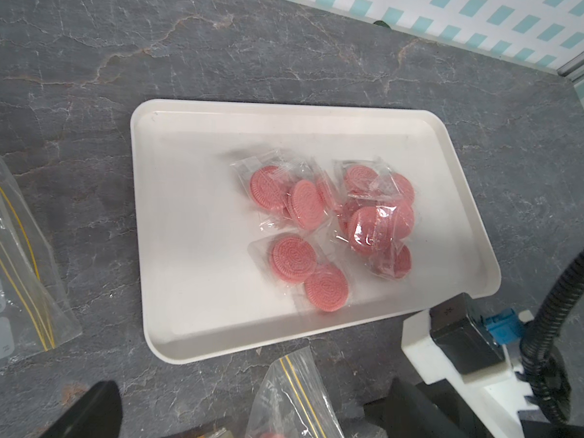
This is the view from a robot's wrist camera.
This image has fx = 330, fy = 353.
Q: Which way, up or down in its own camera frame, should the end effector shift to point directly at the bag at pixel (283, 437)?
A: Down
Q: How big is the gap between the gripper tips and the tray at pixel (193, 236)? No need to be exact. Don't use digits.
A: Twenty-two centimetres
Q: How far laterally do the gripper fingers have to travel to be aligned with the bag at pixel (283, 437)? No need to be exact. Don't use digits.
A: Right three centimetres
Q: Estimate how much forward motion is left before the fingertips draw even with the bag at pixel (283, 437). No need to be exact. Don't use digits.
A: Nine centimetres
